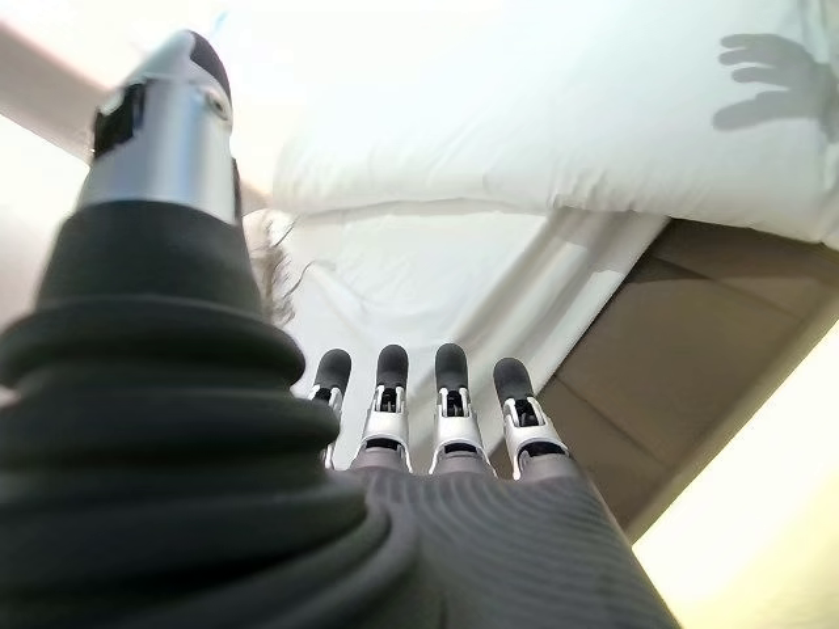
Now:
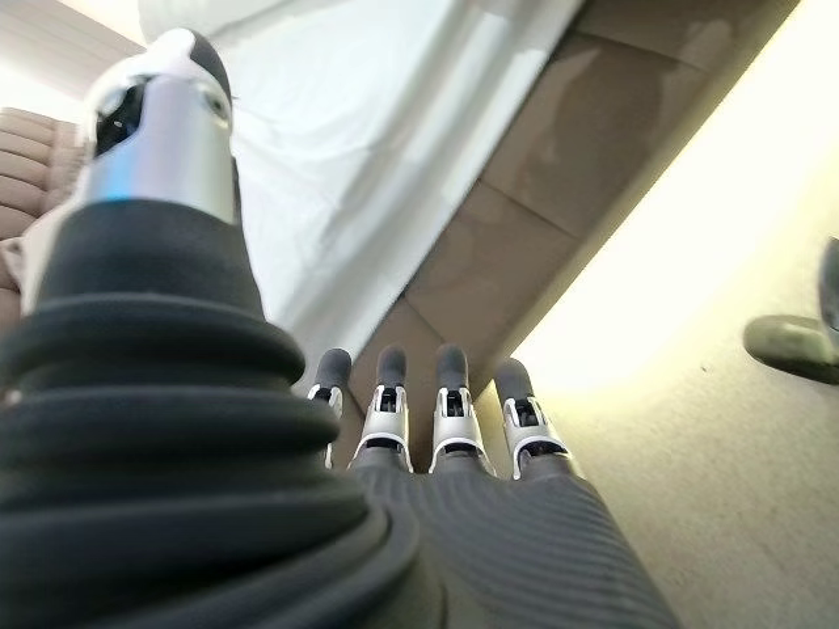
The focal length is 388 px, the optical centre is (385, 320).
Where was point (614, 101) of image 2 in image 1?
[699, 329]
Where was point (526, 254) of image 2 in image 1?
[608, 469]
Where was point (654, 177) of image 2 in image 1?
[751, 410]
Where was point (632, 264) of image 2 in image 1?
[731, 486]
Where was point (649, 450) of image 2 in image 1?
out of view
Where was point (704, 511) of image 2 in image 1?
out of view
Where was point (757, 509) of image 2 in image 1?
out of view
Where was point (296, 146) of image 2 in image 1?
[381, 324]
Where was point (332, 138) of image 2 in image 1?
[414, 325]
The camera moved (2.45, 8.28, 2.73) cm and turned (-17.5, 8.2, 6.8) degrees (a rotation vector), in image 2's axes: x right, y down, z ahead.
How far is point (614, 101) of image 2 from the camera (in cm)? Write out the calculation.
In image 1: (699, 329)
Lens distortion: small
With the camera's turn undone = (699, 329) rotated by (17.5, -8.2, -6.8) degrees = (621, 179)
Parallax in y = 179 − 101 = 78 px
Pixels from centre = 179 − 320 = -141 px
Depth = (focal length × move down − pixels from centre × move ahead) / parallax = (388 × 8.28 − (-141) × 2.73) / 78 = (3212.64 − (-384.93)) / 78 = 3597.57 / 78 = 46.1 cm
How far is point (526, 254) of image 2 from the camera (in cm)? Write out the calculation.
In image 1: (608, 469)
Lens distortion: small
With the camera's turn undone = (608, 469) rotated by (17.5, -8.2, -6.8) degrees = (537, 318)
Parallax in y = 318 − 254 = 64 px
Pixels from centre = 318 − 320 = -2 px
Depth = (focal length × move down − pixels from centre × move ahead) / parallax = (388 × 8.28 − (-2) × 2.73) / 64 = (3212.64 − (-5.46)) / 64 = 3218.1 / 64 = 50.3 cm
